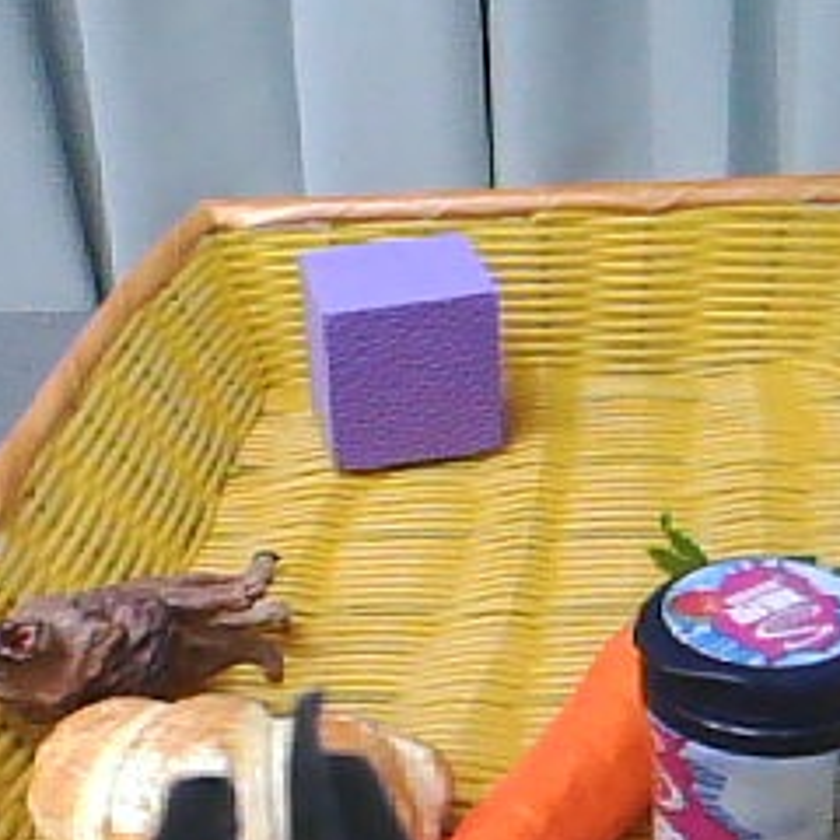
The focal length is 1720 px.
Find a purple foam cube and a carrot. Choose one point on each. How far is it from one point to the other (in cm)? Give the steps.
Purple foam cube: pixel (407, 327), depth: about 56.8 cm
Carrot: pixel (579, 785), depth: about 38.3 cm
Offset across the image: about 11.5 cm
Depth offset = 56.8 - 38.3 = 18.5 cm
Total distance = sqrt(offset across the image^2 + depth offset^2) = sqrt(11.5^2 + 18.5^2) = 21.8 cm
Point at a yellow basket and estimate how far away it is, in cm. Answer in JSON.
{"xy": [782, 362], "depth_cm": 62.7}
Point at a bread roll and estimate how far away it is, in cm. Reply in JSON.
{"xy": [103, 775], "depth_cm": 37.6}
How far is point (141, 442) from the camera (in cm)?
57.7
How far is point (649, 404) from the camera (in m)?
0.621
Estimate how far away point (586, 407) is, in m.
0.623
